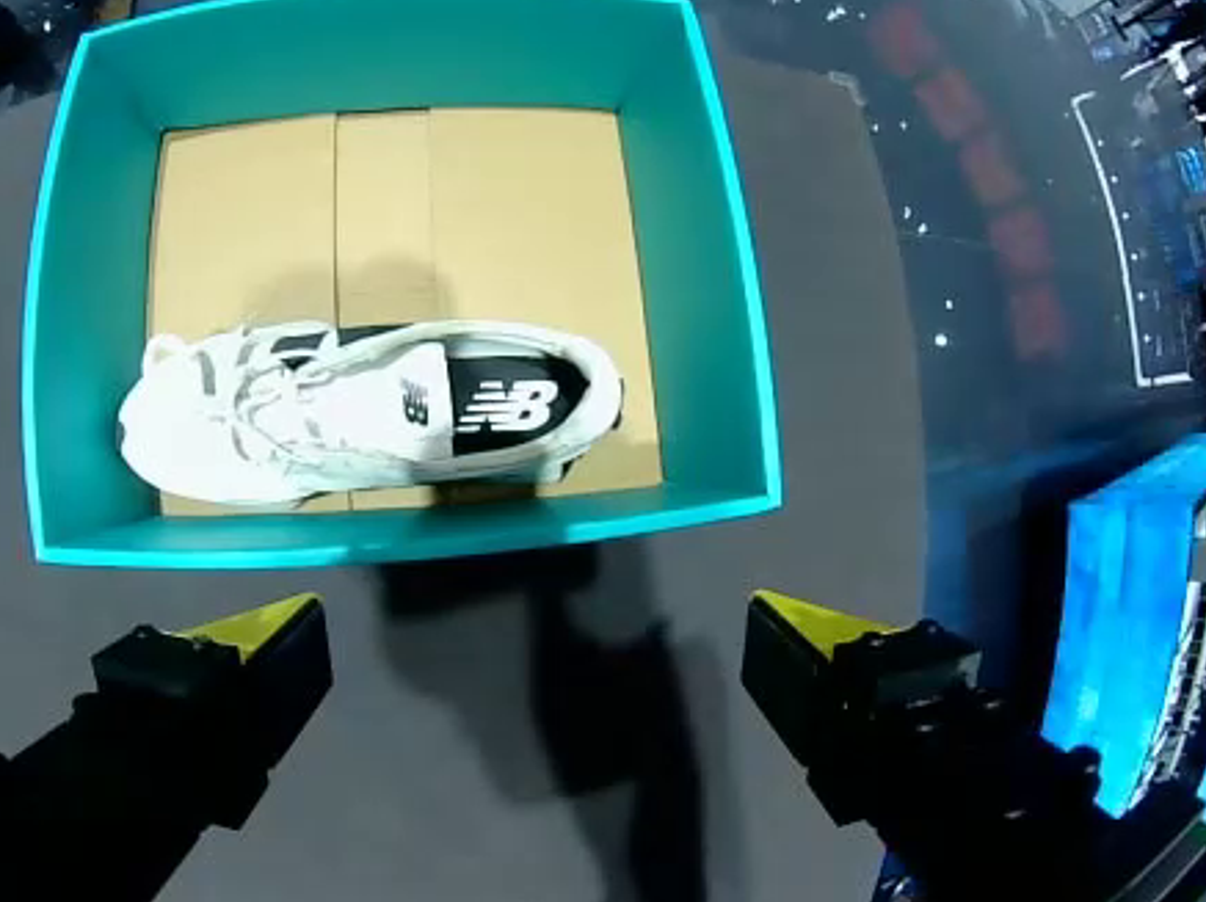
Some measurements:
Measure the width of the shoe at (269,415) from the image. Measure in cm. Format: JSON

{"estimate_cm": 7.5}

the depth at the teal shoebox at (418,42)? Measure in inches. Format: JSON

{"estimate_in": 12.2}

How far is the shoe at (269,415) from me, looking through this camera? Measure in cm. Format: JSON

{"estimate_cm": 27.1}

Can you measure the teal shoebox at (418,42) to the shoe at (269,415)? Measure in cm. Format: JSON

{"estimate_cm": 23.9}

